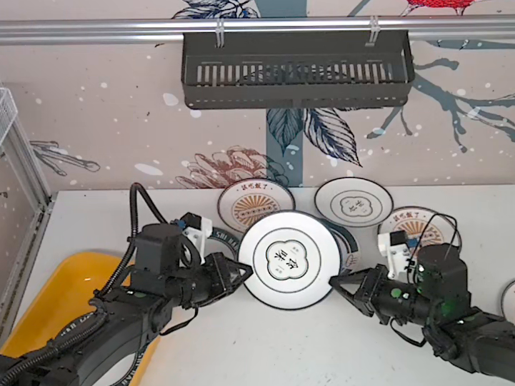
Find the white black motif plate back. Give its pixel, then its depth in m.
(346, 201), 1.199 m
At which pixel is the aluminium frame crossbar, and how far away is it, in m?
(213, 28), 0.911 m
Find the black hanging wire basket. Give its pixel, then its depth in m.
(220, 69), 0.952 m
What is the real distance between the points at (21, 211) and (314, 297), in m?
0.758
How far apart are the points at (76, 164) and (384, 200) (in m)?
0.720
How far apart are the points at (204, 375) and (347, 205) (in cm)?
50.5
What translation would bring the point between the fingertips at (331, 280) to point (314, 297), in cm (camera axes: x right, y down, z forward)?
-2.9, 2.8, -0.9
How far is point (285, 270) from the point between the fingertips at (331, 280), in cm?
7.9
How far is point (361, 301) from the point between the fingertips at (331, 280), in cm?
9.7
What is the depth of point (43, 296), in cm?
97.2
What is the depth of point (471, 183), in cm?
124.8
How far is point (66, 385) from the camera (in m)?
0.467
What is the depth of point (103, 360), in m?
0.572
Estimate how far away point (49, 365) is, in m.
0.496
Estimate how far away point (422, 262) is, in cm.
71.3
